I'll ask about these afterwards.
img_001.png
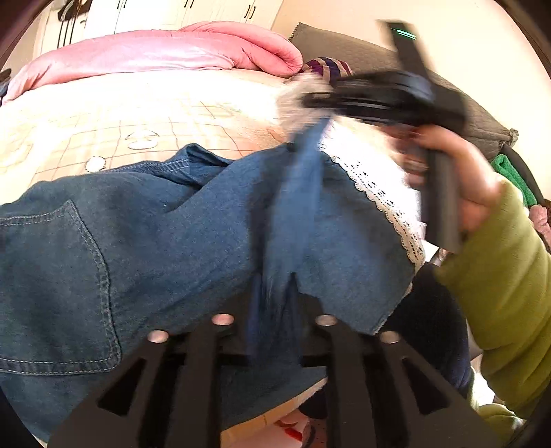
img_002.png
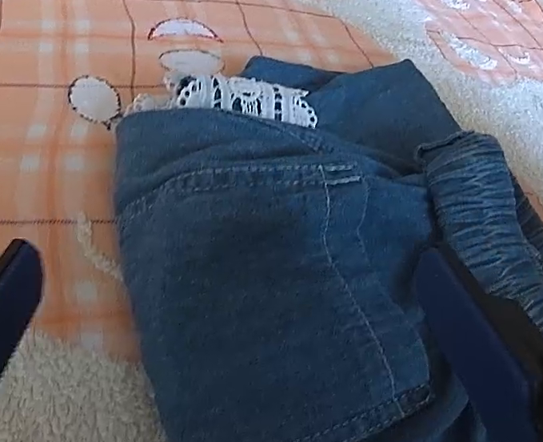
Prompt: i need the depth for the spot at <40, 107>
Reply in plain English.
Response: The camera is separated from the spot at <40, 107> by 20.5cm.

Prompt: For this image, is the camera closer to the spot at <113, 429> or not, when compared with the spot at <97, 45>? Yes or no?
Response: yes

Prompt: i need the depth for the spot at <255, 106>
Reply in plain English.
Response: From the lens, the spot at <255, 106> is about 19.9cm away.

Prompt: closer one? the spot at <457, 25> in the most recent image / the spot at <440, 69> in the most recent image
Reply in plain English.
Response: Between the spot at <457, 25> in the most recent image and the spot at <440, 69> in the most recent image, the one closer to the camera is the spot at <440, 69> in the most recent image.

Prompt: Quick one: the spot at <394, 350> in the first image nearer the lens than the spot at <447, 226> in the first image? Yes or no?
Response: yes

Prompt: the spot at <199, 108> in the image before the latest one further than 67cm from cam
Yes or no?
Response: no

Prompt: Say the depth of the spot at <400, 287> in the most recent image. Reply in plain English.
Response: The camera depth at the spot at <400, 287> in the most recent image is 15.8cm.

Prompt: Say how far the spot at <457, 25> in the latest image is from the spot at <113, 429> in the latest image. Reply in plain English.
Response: The distance of the spot at <457, 25> in the latest image from the spot at <113, 429> in the latest image is about 39.0cm.

